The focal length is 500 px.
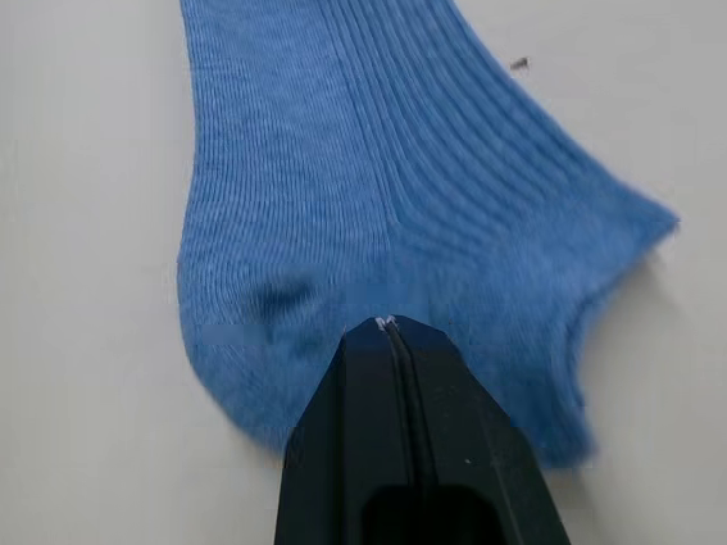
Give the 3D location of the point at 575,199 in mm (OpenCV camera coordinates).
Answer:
(44, -15, 106)

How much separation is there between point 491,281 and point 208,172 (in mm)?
71

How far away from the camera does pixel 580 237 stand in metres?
0.100

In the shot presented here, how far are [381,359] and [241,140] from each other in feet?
0.254

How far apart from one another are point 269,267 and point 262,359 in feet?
0.066

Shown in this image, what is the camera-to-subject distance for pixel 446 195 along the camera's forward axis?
0.114 metres

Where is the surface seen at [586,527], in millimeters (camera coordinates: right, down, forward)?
(37, 42, 83)

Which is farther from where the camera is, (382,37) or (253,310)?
(382,37)

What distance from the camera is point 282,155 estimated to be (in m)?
0.124

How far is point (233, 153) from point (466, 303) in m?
0.068

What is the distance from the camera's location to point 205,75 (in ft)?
0.446

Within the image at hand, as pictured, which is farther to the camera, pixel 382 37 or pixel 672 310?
pixel 382 37

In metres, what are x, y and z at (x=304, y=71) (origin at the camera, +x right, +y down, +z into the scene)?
(-0.016, -0.056, 0.139)

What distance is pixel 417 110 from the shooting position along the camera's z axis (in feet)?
0.412

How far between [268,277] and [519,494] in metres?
0.065

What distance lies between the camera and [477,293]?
9.8cm

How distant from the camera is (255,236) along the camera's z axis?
11.2 centimetres

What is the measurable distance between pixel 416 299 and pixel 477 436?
0.042 meters

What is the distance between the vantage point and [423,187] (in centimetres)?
11.6

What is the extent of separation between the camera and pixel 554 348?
0.280 feet
